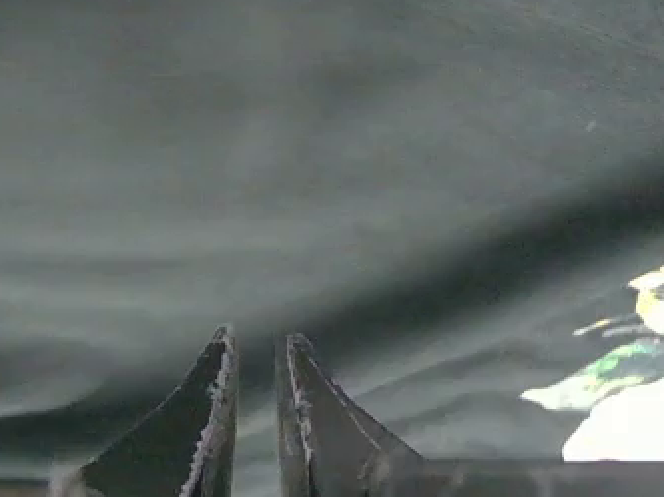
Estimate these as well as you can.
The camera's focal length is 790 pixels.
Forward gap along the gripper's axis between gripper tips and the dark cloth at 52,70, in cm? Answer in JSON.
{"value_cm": 4.3}
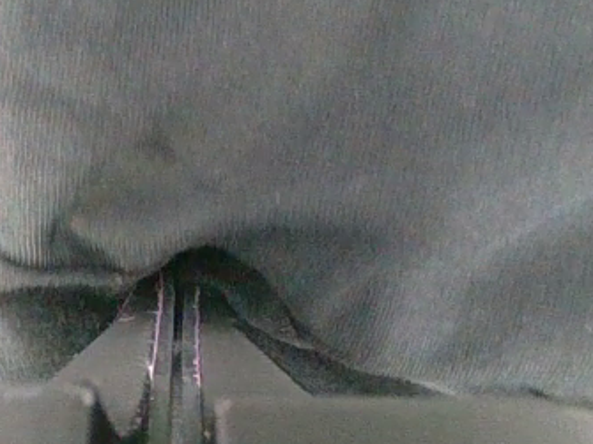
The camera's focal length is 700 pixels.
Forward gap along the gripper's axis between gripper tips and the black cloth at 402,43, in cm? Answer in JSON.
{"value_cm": 1.1}
